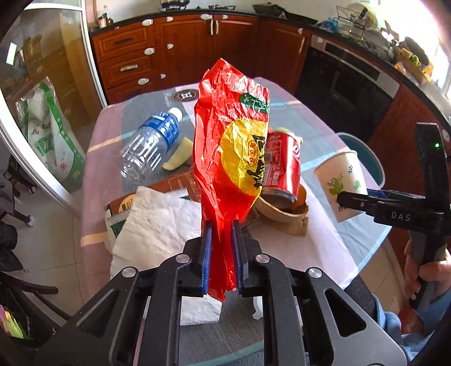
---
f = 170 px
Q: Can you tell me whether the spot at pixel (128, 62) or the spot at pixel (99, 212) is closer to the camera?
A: The spot at pixel (99, 212).
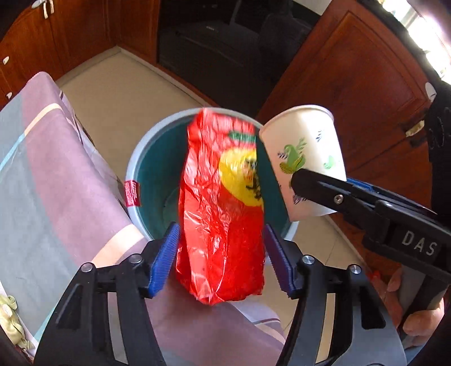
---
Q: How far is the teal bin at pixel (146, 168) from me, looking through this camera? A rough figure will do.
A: Approximately 22 cm.
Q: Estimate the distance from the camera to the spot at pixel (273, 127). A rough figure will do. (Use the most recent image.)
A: Approximately 12 cm.
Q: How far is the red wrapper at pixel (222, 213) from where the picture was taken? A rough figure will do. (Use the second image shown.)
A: Approximately 13 cm.
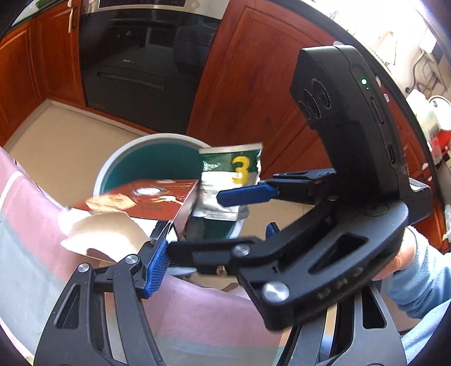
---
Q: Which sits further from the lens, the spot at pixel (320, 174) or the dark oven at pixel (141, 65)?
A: The dark oven at pixel (141, 65).
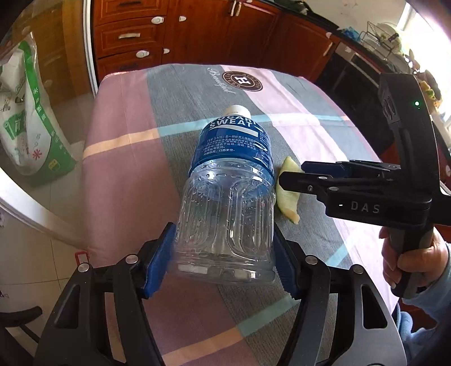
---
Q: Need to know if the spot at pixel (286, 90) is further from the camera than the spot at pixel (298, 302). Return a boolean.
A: True
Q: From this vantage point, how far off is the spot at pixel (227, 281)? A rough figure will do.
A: Approximately 8 cm.
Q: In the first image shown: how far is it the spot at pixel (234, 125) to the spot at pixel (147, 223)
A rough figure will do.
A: Approximately 14 cm.
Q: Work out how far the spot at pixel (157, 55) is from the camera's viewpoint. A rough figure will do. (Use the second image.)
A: Approximately 65 cm.
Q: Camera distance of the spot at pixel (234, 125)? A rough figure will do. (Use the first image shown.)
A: Approximately 13 cm.
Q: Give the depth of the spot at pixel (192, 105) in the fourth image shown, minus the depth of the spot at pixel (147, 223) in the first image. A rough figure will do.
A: 4 cm.
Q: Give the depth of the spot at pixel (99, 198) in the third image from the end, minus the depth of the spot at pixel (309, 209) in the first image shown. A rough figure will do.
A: -13 cm.
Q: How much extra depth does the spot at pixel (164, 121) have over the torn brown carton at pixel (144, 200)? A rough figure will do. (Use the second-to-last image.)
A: Approximately 51 cm.
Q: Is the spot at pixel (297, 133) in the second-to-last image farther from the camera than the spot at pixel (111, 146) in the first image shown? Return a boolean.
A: True
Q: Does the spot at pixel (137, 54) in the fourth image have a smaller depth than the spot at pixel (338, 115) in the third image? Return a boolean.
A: False
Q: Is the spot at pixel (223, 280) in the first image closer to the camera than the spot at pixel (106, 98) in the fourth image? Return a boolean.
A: True
